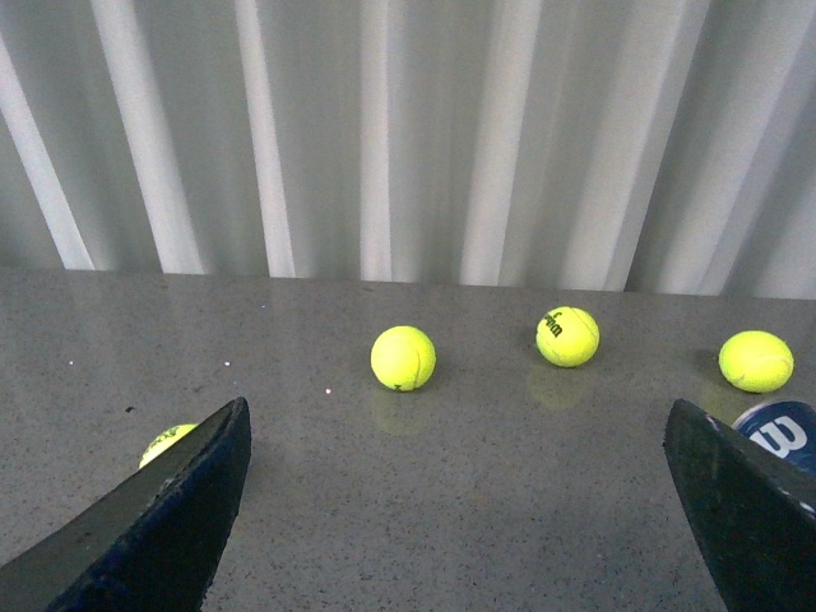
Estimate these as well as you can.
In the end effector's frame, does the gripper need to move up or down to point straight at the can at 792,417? down
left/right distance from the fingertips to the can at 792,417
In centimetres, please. 23.4 cm to the right
